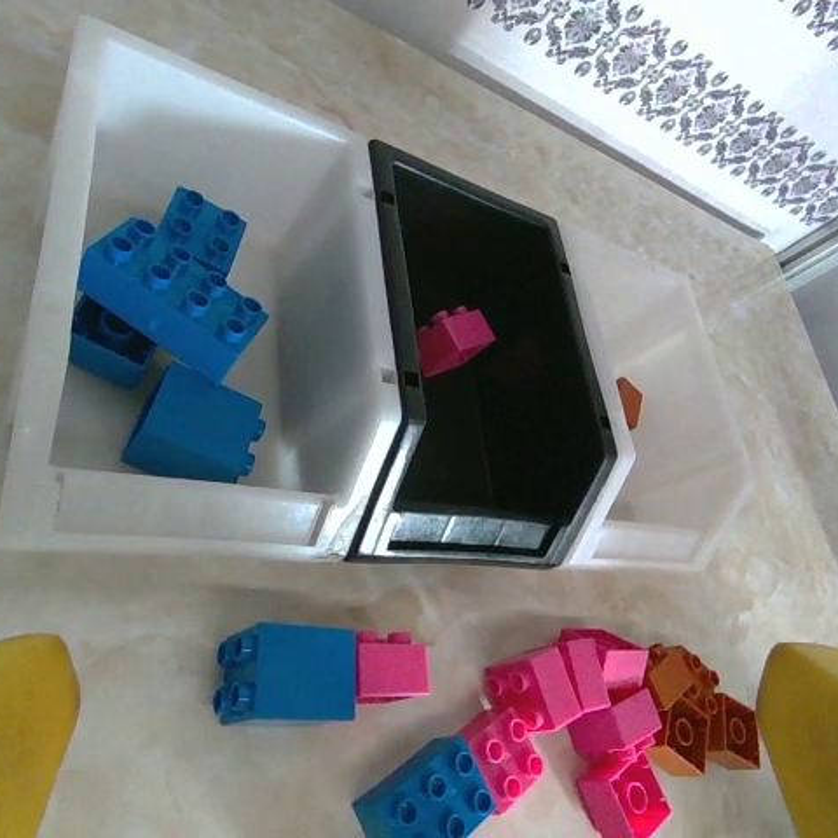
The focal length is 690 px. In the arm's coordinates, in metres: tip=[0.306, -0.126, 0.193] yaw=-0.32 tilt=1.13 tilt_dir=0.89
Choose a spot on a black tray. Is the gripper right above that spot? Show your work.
Black tray: at (563, 454)
Going straight down, the gripper lands at: (85, 769)
Offset right in the picture ≈ 0.173 m
Offset up in the picture ≈ 0.144 m
Picture right, in the arm's axes = (cos(yaw), sin(yaw)) = (cos(-0.32), sin(-0.32)) = (0.949, -0.315)
Picture up, in the arm's axes = (-sin(yaw), cos(yaw)) = (0.315, 0.949)
Move = offset right × picture right + offset up × picture up = 0.173 × (0.949, -0.315) + 0.144 × (0.315, 0.949) = (0.210, 0.082) m
Target = tip + move = (0.306, -0.126) + (0.210, 0.082) = (0.516, -0.044) m
Length of the move = √(0.210² + 0.082²) = 0.225 m
Lined up (within 0.02 m)? 0.225 ≥ 0.02, so no
